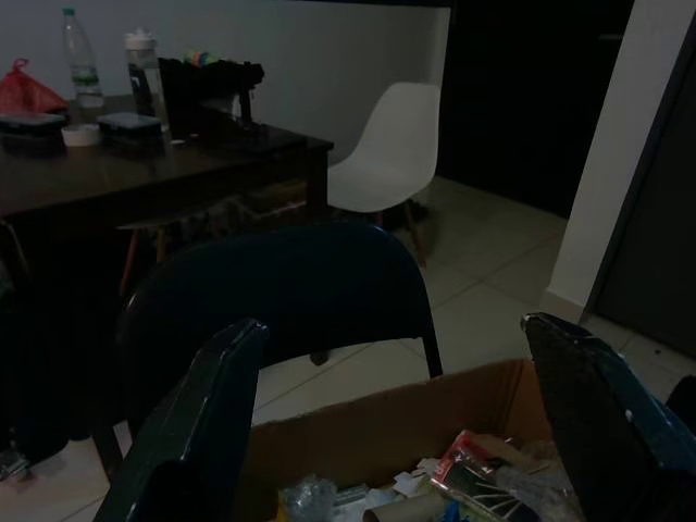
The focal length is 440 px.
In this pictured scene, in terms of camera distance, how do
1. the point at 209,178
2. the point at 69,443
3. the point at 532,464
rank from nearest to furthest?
the point at 532,464
the point at 209,178
the point at 69,443

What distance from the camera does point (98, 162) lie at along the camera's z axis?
88.5cm

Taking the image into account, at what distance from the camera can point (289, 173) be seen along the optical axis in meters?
1.00

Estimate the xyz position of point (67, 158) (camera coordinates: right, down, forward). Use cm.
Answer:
(-57.7, -20.4, 89.9)

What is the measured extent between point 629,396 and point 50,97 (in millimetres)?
1497

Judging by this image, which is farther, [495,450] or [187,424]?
[495,450]

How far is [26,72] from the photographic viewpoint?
1.30 metres

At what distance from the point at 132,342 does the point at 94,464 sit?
723 millimetres

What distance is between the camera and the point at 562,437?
0.09 meters

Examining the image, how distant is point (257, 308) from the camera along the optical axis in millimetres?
555

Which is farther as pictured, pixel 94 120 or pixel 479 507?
pixel 94 120

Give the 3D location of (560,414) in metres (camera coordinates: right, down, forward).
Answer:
(0.043, 0.033, 0.093)

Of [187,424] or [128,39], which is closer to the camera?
[187,424]

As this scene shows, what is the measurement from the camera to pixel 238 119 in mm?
1233

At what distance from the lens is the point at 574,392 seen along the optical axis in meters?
0.09

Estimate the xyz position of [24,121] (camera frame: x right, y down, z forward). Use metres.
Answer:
(-0.738, -0.309, 0.998)

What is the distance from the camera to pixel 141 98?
1057 mm

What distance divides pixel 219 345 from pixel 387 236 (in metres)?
0.55

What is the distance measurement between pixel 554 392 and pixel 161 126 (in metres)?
1.13

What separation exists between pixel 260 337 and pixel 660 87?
1.45m

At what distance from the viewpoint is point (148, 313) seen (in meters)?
0.50

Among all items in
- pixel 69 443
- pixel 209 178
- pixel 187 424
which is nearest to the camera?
pixel 187 424

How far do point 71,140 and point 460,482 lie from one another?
101.5cm
